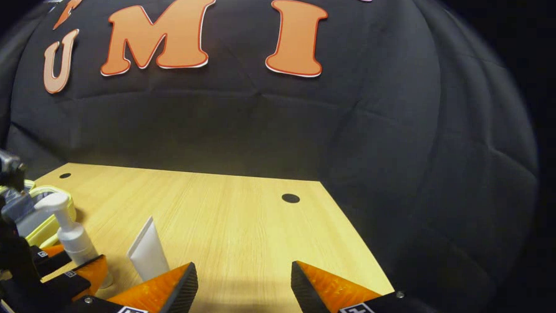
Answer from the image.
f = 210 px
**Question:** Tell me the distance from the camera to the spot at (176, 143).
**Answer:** 57.1 centimeters

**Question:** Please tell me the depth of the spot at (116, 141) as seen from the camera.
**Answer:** 52.3 centimeters

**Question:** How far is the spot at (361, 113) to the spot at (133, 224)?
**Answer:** 73.9 centimeters

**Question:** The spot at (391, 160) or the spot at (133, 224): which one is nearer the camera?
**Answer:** The spot at (133, 224)

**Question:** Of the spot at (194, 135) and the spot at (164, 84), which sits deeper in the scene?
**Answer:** The spot at (194, 135)

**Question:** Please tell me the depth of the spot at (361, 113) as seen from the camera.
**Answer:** 62.2 centimeters

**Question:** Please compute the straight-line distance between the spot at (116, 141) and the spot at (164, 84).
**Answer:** 29.3 centimeters

